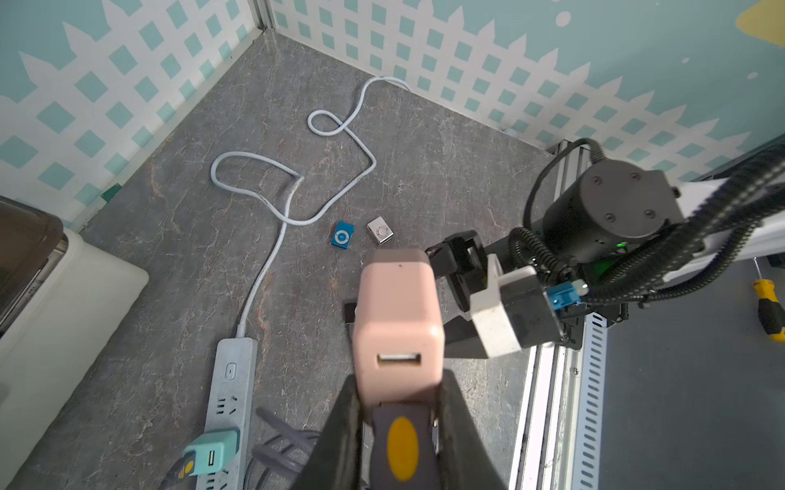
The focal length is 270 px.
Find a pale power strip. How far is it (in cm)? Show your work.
Position in the image: (233, 370)
Edges: (207, 411), (249, 417)
Size in the image = sqrt((249 - 207)^2 + (417 - 411)^2) = 42 px
Actual size: about 5.0 cm
Distance from the camera = focal length * actual size / size in the image = 270 * 5.0 / 42 = 32.1 cm
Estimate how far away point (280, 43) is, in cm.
60.0
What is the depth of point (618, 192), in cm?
19.8
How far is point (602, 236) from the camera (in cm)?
19.3
